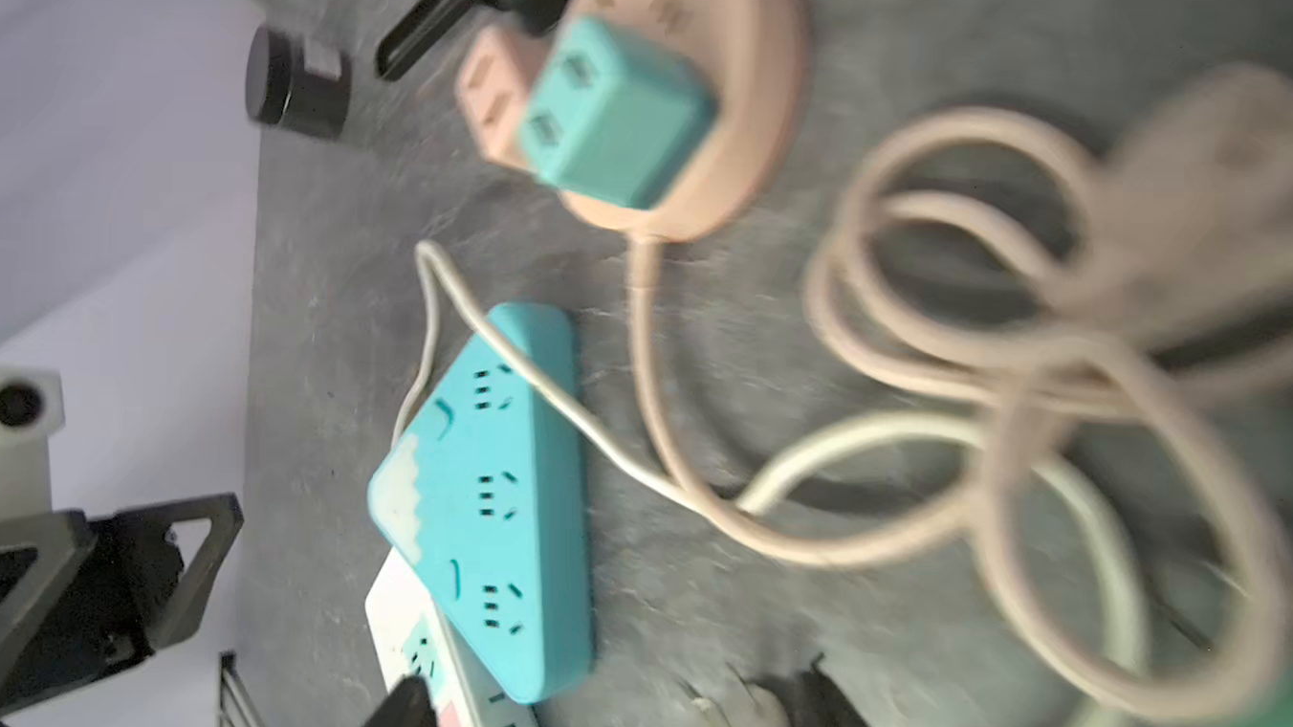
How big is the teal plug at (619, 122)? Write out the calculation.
True size ≈ 5.0 cm
Edge pixels: (537, 81), (688, 158)
Size in pixels = √((688 − 537)² + (158 − 81)²) = 169 px
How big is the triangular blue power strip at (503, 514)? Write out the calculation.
True size ≈ 11.9 cm
Edge pixels: (421, 408), (591, 627)
Size in pixels = √((591 − 421)² + (627 − 408)²) = 277 px
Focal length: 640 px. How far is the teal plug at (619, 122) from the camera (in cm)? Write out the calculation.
Distance = focal length × true size ÷ size in pixels = 640 × 5.0 ÷ 169 = 18.9 cm
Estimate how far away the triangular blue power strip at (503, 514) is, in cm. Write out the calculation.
Distance = focal length × true size ÷ size in pixels = 640 × 11.9 ÷ 277 = 27.5 cm
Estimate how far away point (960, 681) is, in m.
0.16
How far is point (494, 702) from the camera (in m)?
0.29
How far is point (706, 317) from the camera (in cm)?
23.0
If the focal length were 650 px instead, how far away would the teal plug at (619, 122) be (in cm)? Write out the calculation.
Distance = focal length × true size ÷ size in pixels = 650 × 5.0 ÷ 169 = 19.2 cm
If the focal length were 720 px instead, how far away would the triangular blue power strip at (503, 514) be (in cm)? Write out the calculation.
Distance = focal length × true size ÷ size in pixels = 720 × 11.9 ÷ 277 = 30.9 cm
